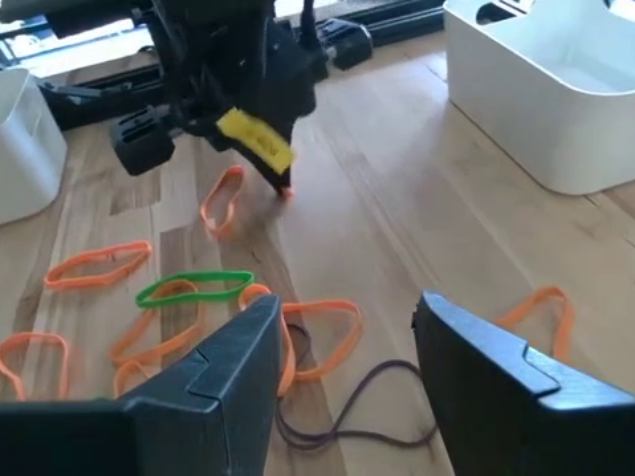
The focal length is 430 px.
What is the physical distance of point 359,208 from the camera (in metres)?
0.320

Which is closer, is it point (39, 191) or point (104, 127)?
point (39, 191)

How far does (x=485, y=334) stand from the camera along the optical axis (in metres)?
0.080

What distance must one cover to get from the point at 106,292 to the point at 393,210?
0.211 meters

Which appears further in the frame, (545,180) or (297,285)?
(545,180)

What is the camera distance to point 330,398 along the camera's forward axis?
0.223m

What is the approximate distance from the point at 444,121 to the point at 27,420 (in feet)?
1.288

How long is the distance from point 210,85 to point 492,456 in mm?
242

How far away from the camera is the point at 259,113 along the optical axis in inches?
10.55

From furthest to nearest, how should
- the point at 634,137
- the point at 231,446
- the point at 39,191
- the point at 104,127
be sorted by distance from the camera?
1. the point at 104,127
2. the point at 39,191
3. the point at 634,137
4. the point at 231,446

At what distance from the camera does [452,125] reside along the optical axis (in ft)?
1.237

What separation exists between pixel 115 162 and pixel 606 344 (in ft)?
1.370

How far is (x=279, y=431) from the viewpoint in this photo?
0.215m

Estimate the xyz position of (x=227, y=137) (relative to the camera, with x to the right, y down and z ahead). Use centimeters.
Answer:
(-5.8, -6.4, 27.4)

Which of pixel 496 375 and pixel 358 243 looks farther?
pixel 358 243

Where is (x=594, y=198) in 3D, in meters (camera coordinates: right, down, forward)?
(0.189, -0.027, 0.293)

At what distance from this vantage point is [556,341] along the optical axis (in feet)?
0.742

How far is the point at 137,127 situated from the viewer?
261mm

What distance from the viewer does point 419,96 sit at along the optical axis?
1.374ft

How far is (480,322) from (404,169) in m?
0.271

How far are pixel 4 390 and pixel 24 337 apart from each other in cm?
3.6

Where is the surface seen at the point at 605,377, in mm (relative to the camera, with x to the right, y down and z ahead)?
(141, 69, 211)

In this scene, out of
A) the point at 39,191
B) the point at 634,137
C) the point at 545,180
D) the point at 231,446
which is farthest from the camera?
the point at 39,191
